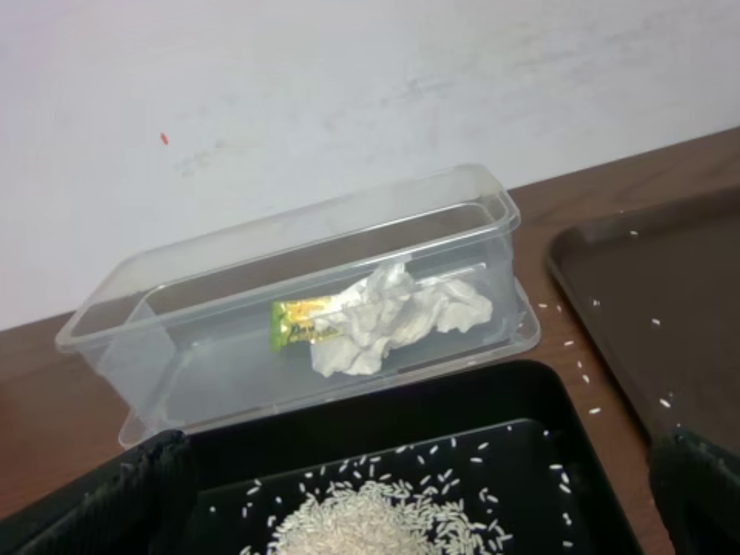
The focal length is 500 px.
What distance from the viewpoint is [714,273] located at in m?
0.36

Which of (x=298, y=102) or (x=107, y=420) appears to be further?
(x=298, y=102)

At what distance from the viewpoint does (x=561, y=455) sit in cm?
27.0

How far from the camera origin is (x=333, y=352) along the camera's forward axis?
14.47 inches

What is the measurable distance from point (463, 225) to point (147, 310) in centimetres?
27.9

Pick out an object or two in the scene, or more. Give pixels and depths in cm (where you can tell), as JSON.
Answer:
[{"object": "yellow-green wrapper", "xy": [301, 318], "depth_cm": 35.3}, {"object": "black tray", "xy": [387, 404], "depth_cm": 30.5}, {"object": "clear tub", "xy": [156, 293]}]

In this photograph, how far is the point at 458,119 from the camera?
0.57 metres

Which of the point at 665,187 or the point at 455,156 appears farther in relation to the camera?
the point at 455,156

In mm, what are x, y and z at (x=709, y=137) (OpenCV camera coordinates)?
(419, -173, 576)

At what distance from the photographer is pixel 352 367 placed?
372mm

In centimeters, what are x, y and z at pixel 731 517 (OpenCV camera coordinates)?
(5.0, 3.4, 6.5)

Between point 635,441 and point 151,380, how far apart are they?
13.37 inches

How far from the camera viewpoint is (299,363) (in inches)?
14.67

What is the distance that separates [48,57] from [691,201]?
2.134 feet

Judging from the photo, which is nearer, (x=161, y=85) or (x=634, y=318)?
(x=634, y=318)

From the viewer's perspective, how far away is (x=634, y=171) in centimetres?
55.2

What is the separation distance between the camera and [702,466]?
0.237 ft

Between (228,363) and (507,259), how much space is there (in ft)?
0.73
